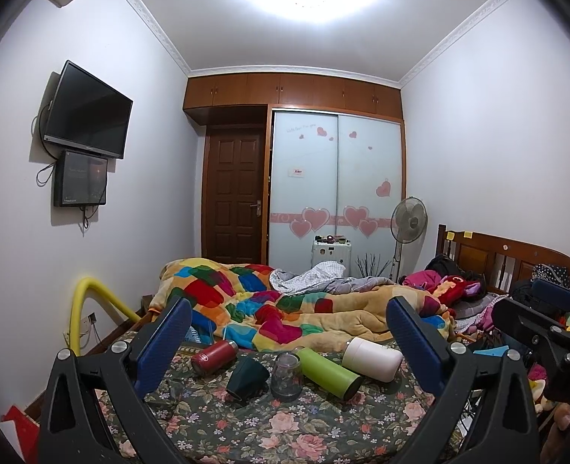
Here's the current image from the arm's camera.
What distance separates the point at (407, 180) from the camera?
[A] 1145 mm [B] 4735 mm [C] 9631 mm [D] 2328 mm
D
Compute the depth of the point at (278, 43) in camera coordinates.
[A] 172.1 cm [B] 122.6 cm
A
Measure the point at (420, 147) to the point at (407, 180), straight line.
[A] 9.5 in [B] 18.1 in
B
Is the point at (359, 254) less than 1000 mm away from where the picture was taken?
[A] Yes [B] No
B
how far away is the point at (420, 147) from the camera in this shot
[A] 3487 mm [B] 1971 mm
B
